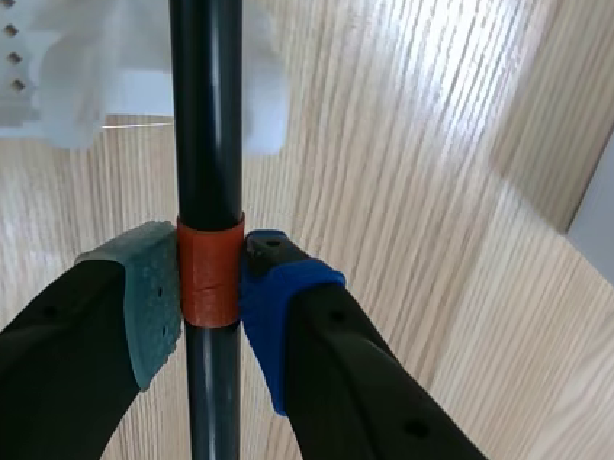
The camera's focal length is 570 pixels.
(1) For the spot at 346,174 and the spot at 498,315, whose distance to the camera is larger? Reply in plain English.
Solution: The spot at 498,315 is the more distant one.
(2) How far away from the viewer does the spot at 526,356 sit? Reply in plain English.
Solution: It's roughly 0.285 m from the lens.
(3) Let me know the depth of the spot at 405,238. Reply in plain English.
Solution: It's 0.234 m away.
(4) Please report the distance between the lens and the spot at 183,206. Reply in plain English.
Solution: 0.112 m from the camera.
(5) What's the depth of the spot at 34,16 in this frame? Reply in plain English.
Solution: 0.141 m or so.
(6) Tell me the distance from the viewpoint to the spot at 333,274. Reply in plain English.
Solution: 0.102 m from the camera.
